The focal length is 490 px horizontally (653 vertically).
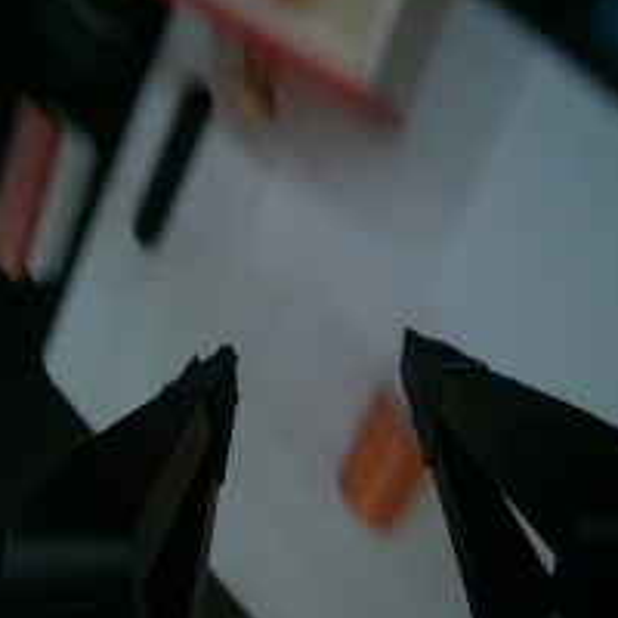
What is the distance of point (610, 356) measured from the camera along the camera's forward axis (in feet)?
0.712

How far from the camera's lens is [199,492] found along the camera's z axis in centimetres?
11.5

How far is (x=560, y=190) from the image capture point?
21.9 centimetres

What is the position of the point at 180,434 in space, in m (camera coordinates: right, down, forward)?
(-0.025, 0.018, 0.094)

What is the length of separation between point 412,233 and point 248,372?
10.6 centimetres

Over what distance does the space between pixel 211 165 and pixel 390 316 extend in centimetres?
11.9

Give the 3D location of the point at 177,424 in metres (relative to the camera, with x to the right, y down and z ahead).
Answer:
(-0.026, 0.017, 0.097)

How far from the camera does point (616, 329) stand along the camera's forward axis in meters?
0.216

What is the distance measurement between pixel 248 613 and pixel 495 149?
0.762 feet

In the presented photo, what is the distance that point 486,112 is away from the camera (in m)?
0.227

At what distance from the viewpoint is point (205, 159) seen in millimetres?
274

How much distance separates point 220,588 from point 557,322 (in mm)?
215

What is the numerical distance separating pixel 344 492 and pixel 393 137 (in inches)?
5.26

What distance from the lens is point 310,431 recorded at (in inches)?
10.38

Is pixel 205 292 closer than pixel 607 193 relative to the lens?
No

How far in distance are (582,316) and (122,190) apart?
0.836ft

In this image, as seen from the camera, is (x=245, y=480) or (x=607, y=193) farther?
(x=245, y=480)

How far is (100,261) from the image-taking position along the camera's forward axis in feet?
0.991

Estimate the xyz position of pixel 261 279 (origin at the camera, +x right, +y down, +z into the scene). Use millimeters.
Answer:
(-27, -12, 268)

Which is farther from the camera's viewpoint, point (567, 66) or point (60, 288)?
point (60, 288)

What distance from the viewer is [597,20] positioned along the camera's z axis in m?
0.211
